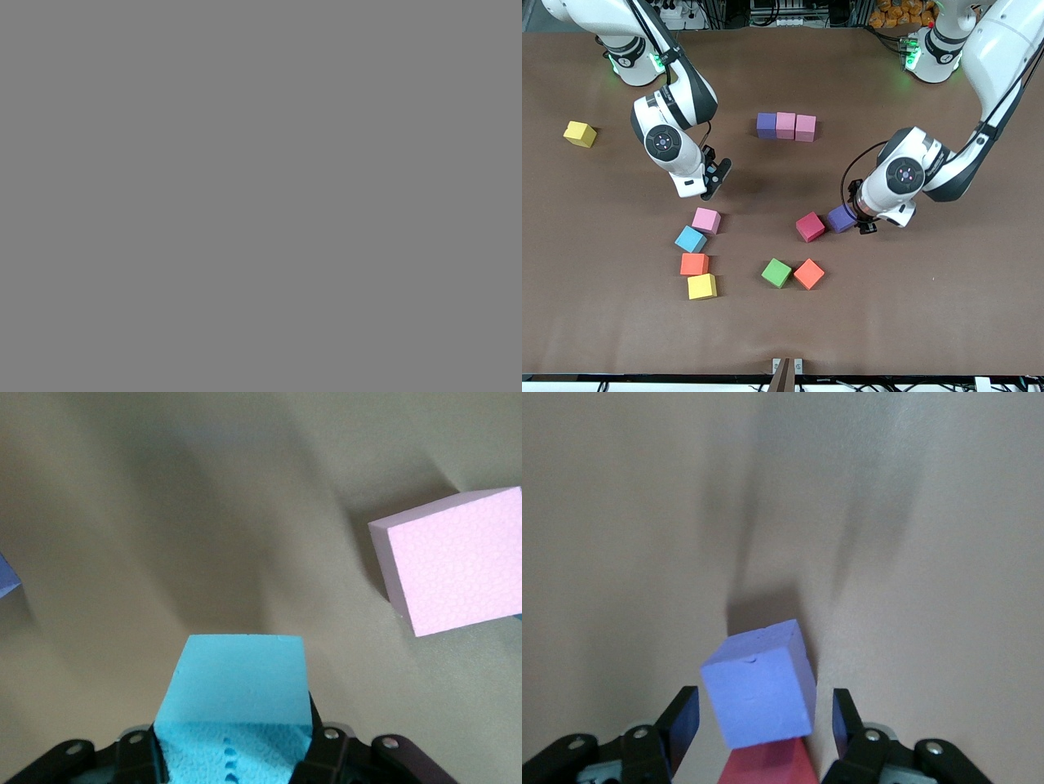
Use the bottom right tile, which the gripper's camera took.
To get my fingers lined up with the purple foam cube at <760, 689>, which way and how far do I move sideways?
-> 0.5 centimetres to the left
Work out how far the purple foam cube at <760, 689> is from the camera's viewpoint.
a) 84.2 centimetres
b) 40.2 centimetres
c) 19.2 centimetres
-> c) 19.2 centimetres
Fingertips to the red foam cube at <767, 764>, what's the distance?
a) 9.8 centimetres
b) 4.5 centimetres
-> a) 9.8 centimetres
